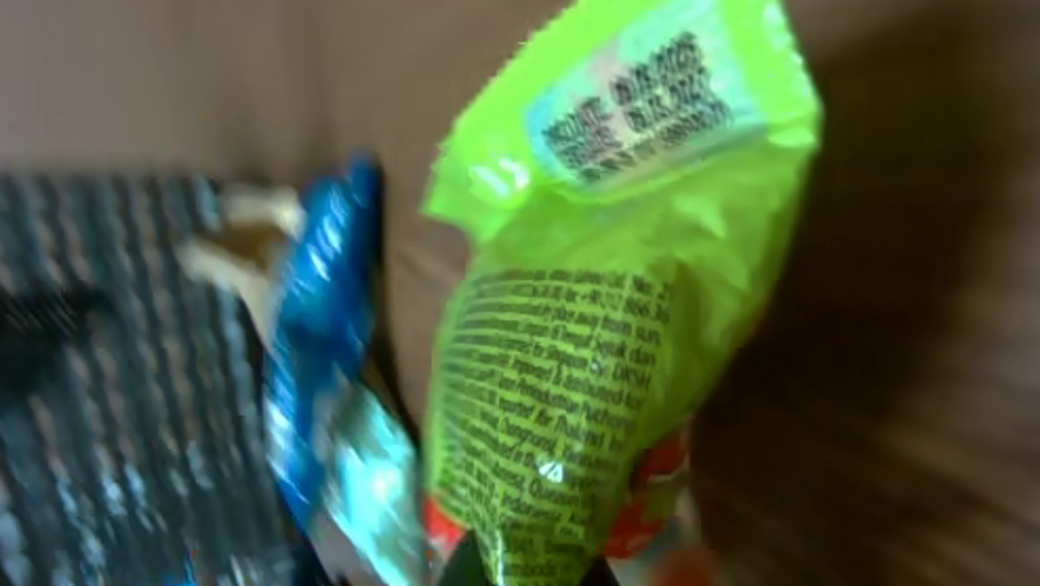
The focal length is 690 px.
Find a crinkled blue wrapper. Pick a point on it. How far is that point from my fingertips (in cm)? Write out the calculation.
Where the fingertips would meet: pixel (525, 570), depth ≈ 9.5 cm
Crinkled blue wrapper: pixel (325, 319), depth ≈ 34.2 cm
Ahead = object depth - fingertip depth = 34.2 - 9.5 = 24.7 cm
Right of the fingertips ≈ -10.1 cm
Down from the fingertips ≈ -3.5 cm
Straight-line distance = √(ahead² + right² + down²) = √(24.7² + (-10.1)² + (-3.5)²) = 26.9 cm
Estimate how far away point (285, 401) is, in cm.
34.6
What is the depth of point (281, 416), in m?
0.35
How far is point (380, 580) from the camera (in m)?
0.50
